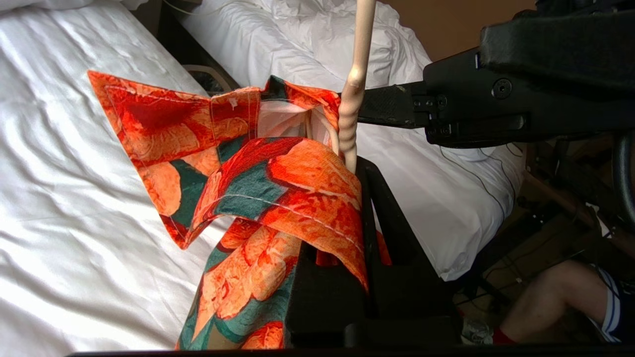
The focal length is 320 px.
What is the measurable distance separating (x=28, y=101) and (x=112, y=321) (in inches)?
16.27

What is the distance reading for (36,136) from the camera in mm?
482

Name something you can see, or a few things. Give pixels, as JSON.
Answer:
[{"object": "collar", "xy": [297, 198]}]

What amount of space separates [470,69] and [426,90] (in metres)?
0.028

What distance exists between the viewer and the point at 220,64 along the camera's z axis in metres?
1.492

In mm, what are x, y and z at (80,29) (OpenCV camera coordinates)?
(-553, -359, 740)

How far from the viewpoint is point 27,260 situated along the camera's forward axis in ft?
1.186

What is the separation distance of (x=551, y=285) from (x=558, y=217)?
24.7cm

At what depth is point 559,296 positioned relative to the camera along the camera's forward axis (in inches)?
43.51

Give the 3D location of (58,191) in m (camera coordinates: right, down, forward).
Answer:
(-0.352, 0.011, 0.432)

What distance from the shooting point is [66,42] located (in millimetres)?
681

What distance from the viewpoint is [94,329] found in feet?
1.123

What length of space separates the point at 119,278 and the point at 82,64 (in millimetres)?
502

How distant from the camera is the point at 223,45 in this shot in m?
1.455

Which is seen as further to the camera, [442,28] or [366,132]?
[442,28]

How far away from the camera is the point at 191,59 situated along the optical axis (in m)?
1.620

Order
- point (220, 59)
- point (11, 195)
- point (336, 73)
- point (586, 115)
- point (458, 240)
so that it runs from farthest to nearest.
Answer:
point (220, 59)
point (336, 73)
point (458, 240)
point (11, 195)
point (586, 115)

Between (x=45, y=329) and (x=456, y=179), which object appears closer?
(x=45, y=329)
